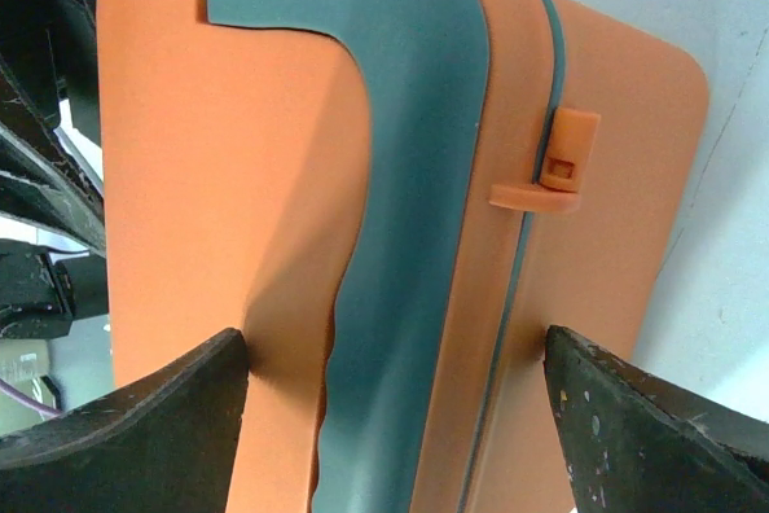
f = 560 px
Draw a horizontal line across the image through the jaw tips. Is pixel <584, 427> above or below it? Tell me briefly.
Pixel <584, 427> appears below the jaw tips in the image.
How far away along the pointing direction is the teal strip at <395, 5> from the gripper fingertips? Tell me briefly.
Around 0.5 inches to go.
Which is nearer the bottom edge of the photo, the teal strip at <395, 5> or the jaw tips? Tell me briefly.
The jaw tips are closer to the bottom edge than the teal strip at <395, 5>.
